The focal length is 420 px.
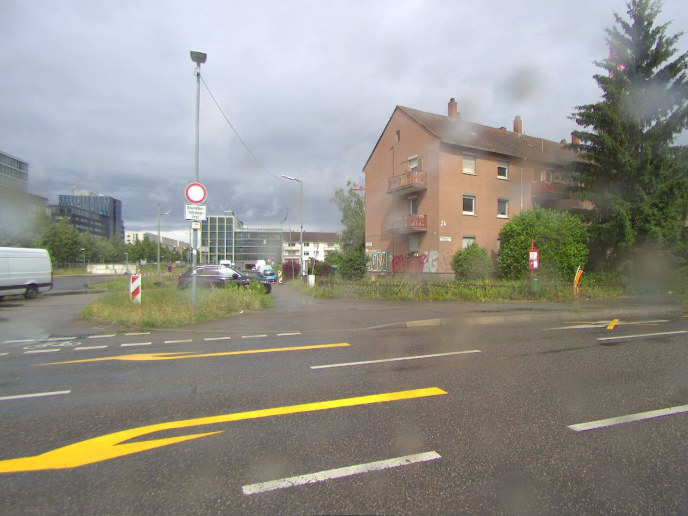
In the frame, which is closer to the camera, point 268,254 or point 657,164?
point 657,164

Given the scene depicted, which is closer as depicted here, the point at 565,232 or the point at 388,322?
the point at 388,322

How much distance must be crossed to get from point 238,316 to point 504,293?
1063cm

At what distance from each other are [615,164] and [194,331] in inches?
1069

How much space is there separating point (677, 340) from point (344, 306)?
26.5ft

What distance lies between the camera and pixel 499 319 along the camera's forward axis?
35.8 ft

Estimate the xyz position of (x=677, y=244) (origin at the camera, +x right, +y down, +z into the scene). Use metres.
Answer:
(19.42, -0.77, 24.28)

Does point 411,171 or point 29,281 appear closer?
point 29,281

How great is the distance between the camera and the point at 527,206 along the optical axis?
28.0m

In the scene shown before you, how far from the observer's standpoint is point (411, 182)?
28563 mm

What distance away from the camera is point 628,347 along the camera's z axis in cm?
716

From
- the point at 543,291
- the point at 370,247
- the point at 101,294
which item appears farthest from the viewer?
the point at 370,247

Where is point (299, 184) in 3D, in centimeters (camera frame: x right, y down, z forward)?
(-301, -482, 2908)

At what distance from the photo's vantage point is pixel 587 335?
8.21m

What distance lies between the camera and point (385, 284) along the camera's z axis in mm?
18838

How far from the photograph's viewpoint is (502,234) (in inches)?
1094

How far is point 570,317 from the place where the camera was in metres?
11.1

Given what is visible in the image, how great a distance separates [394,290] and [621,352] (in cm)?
1200

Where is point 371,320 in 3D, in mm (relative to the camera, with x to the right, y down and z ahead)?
(667, 1434, 10057)

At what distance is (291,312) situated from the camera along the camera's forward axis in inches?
459

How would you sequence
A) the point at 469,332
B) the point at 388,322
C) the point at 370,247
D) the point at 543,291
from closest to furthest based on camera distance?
the point at 469,332 < the point at 388,322 < the point at 543,291 < the point at 370,247

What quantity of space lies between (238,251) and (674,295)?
1750cm

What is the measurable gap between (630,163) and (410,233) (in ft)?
46.8
